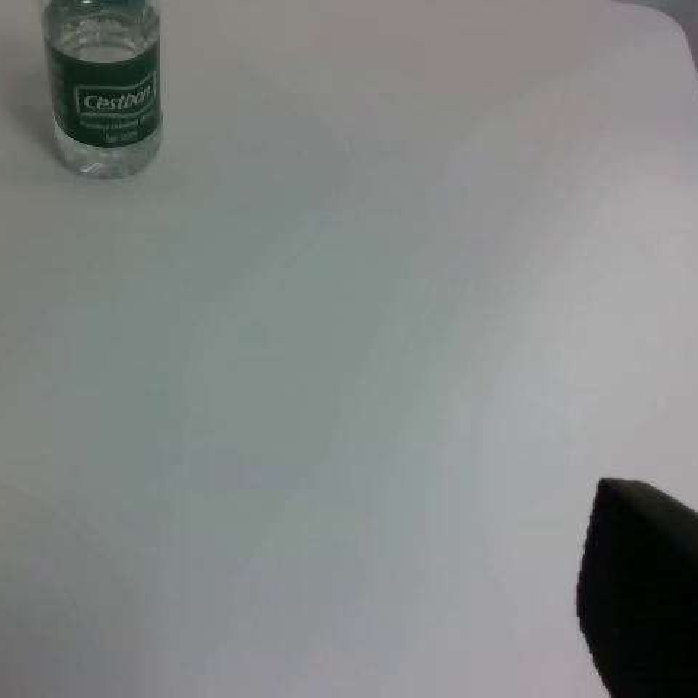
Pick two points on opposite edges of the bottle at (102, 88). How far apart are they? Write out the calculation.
Physical size ≈ 5.1 cm
Edges: (51, 89), (158, 88)
Size in pixels = √((158 − 51)² + (89 − 88)²) = 107 px
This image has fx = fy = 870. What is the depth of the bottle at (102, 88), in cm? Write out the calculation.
Distance from the camera = focal length × physical size ÷ size in pixels = 870 × 5.1 ÷ 107 = 41.5 cm
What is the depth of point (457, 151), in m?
0.50
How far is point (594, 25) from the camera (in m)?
0.59
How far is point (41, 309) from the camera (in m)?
0.40
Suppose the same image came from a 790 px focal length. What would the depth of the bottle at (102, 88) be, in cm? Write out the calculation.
Distance from the camera = focal length × physical size ÷ size in pixels = 790 × 5.1 ÷ 107 = 37.7 cm
